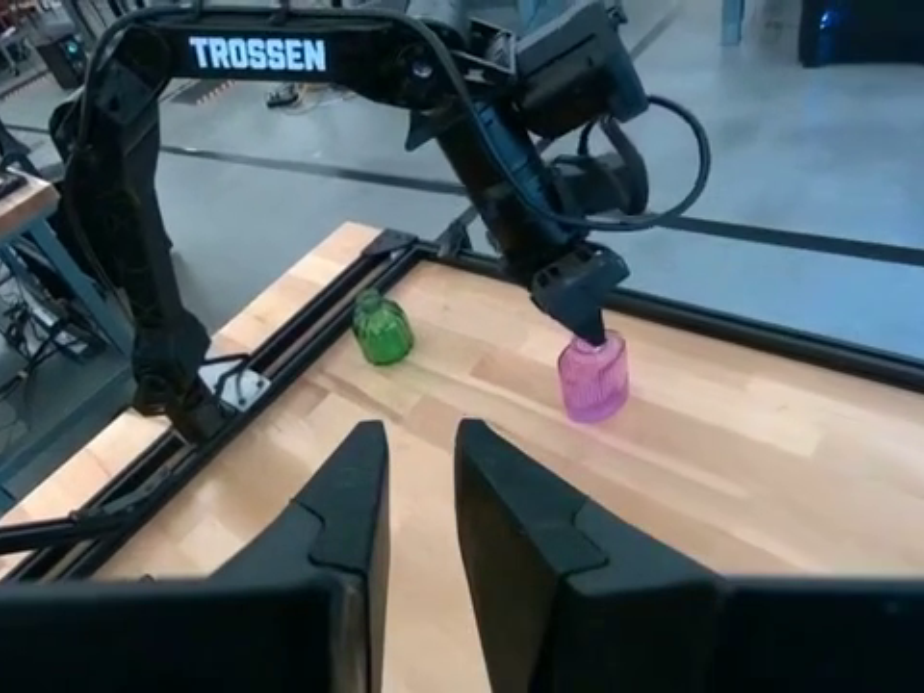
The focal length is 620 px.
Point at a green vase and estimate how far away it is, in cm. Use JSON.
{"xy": [380, 320], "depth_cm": 71.2}
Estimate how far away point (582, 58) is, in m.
0.380
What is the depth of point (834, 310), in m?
1.617
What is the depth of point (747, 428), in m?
0.529
